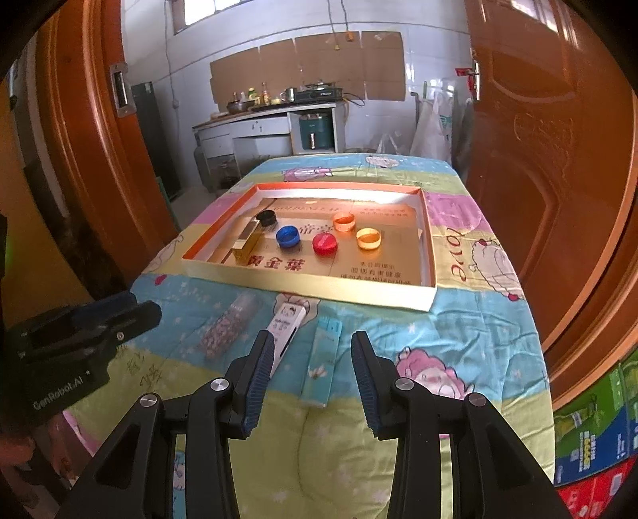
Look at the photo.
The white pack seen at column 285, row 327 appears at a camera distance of 221 mm.
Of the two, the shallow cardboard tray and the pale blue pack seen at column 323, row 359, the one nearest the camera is the pale blue pack.
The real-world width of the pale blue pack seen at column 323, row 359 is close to 22 mm.
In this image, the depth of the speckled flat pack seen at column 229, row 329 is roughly 221 mm.
